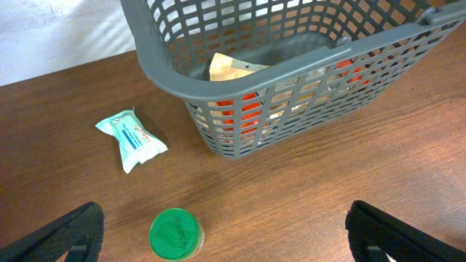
**Question:** Report fingertip-to-green-lidded jar located at (177, 236) range. No need to be exact.
**Answer:** 0.26 m

**Question:** Is the wipes packet located at (141, 146) left or right of the gripper, and by how much? No need to be exact.
**Answer:** left 0.17 m

**Question:** Range to the wipes packet located at (141, 146)? No need to be exact.
**Answer:** 0.44 m

